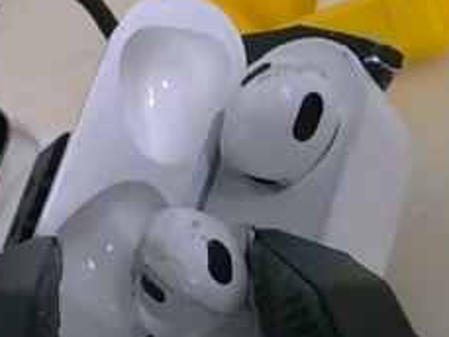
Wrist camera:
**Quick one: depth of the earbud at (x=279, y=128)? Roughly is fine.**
11 cm

